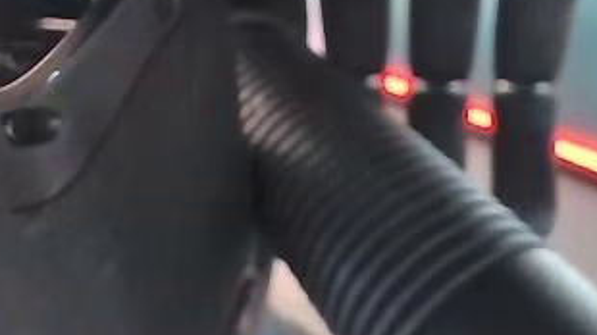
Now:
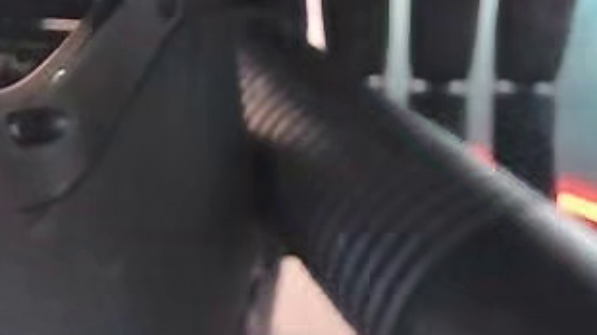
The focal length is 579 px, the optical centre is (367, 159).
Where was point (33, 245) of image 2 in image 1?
on the gripper
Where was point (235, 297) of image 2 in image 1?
on the gripper
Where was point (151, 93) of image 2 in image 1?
on the gripper
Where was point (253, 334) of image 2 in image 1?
on the gripper
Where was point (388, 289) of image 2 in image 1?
on the gripper
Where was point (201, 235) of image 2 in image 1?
on the gripper
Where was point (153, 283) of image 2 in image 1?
on the gripper
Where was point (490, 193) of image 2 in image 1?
on the gripper
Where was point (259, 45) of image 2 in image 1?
on the gripper
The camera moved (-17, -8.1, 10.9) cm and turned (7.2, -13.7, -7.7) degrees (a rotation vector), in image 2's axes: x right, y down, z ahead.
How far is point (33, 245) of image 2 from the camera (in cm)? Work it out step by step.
Same point in image 1: it moves with the camera, so can't triangulate
Estimated depth ≈ 6.2 cm
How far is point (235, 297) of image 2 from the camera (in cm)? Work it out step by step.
Same point in image 1: it moves with the camera, so can't triangulate
Estimated depth ≈ 8.2 cm
